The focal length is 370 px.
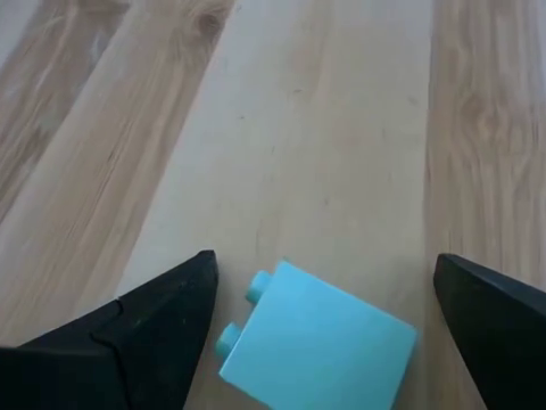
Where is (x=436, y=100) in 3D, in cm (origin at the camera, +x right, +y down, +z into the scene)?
(4.8, -3.1, 10.5)

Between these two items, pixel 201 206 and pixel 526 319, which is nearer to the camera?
pixel 526 319

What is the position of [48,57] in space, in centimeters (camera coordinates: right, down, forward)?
(-7.1, -4.6, 12.0)

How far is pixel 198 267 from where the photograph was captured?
84 mm

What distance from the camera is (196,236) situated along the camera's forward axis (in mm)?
97

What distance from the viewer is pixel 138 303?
0.07 meters

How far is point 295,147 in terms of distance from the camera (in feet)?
0.34

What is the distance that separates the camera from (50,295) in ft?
0.30

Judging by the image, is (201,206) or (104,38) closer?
(201,206)

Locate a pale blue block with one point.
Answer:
(313,346)

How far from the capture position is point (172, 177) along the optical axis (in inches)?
4.00

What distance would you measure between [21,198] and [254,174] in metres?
0.06

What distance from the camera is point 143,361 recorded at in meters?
0.07

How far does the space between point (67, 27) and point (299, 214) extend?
0.10 metres

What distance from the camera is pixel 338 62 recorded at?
0.11 meters
